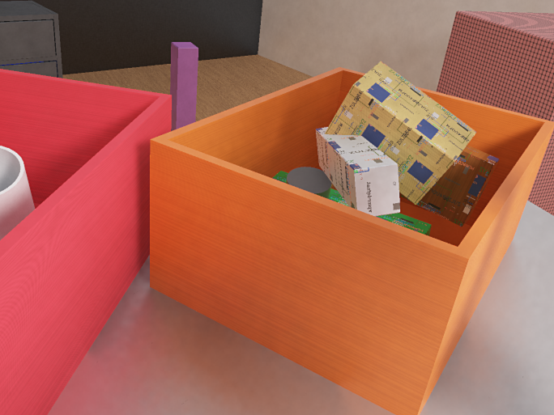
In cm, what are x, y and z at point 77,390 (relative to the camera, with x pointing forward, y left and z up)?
(48.0, 16.8, -15.4)

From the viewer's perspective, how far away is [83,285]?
486 mm

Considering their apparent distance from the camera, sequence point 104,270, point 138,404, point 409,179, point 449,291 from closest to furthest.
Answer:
point 449,291, point 138,404, point 104,270, point 409,179

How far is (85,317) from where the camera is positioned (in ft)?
1.65

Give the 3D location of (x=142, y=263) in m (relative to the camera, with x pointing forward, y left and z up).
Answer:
(0.647, 0.152, -0.063)

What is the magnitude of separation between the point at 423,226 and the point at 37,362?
15.79 inches

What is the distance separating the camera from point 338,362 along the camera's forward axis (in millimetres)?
509

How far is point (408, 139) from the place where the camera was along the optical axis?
1.897 ft

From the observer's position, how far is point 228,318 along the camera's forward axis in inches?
22.26

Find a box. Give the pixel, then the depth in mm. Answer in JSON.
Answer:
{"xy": [360, 172], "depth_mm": 491}

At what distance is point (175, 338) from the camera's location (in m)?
0.55

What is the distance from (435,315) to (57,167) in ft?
1.61

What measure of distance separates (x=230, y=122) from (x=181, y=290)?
0.19 meters

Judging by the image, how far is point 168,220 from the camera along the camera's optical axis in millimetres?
560

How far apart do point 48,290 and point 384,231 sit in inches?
10.00

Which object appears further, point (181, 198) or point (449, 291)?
point (181, 198)

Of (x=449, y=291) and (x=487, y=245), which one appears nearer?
(x=449, y=291)

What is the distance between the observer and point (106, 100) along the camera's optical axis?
25.82 inches
